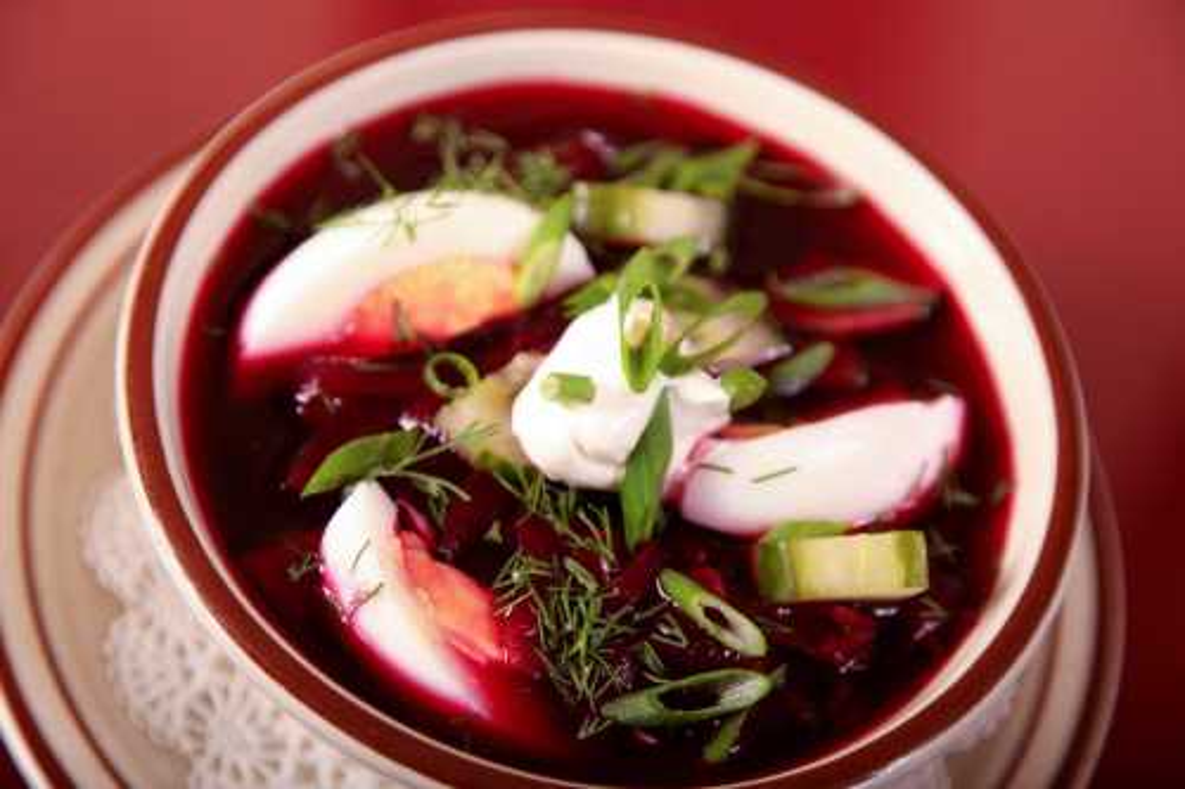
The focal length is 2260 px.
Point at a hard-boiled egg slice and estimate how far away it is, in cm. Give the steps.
Position in the image: (399, 273)
Opposite edges: (242, 321), (569, 235)
Apparent size = sqrt((569 - 242)^2 + (321 - 235)^2) = 338 px
Real size: about 5.0 cm
Distance = focal length * real size / apparent size = 2260 * 5.0 / 338 = 33.4 cm
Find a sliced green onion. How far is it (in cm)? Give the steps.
Position in the image: (700, 683)
Opposite edges: (603, 714), (771, 683)
Apparent size = sqrt((771 - 603)^2 + (714 - 683)^2) = 171 px
Real size: about 2.3 cm
Distance = focal length * real size / apparent size = 2260 * 2.3 / 171 = 30.4 cm
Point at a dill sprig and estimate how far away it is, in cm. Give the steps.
Position in the image: (572, 629)
Opposite edges: (520, 550), (605, 723)
Apparent size = sqrt((605 - 520)^2 + (723 - 550)^2) = 193 px
Real size: about 2.6 cm
Distance = focal length * real size / apparent size = 2260 * 2.6 / 193 = 30.4 cm
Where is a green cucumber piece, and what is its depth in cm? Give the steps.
Position in the image: (840, 565)
Opposite edges: (754, 562), (927, 565)
Apparent size = sqrt((927 - 754)^2 + (565 - 562)^2) = 173 px
Real size: about 2.4 cm
Distance = focal length * real size / apparent size = 2260 * 2.4 / 173 = 31.4 cm
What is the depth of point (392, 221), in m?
0.333
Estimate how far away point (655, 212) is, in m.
0.350
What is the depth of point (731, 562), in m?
0.317
